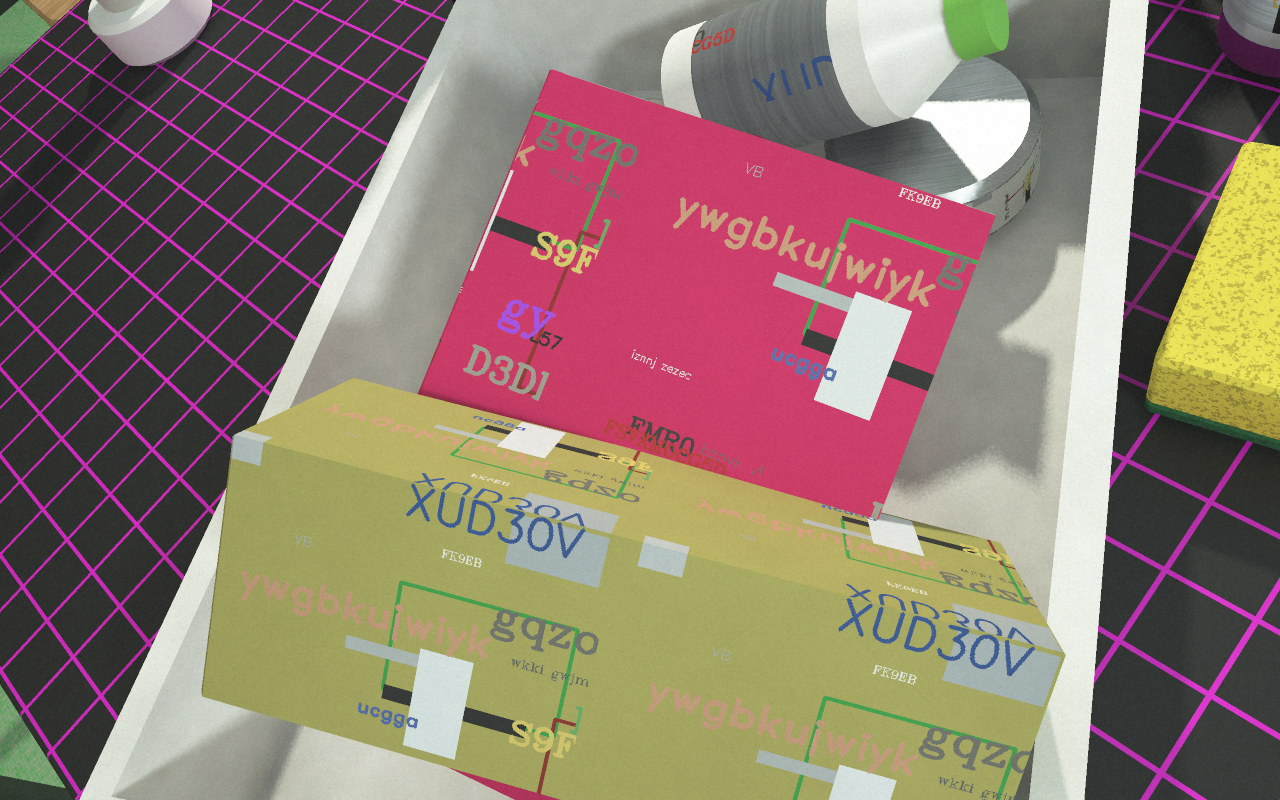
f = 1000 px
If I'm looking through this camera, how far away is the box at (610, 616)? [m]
0.241 metres
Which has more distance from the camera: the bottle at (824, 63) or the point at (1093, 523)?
the bottle at (824, 63)
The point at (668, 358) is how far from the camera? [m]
0.305 metres
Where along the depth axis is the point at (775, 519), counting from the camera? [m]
0.271 metres
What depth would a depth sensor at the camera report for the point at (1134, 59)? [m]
0.343 metres
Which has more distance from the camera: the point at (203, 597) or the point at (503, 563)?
the point at (203, 597)
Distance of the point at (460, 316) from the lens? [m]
0.317 metres
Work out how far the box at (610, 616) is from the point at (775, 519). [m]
0.057 metres
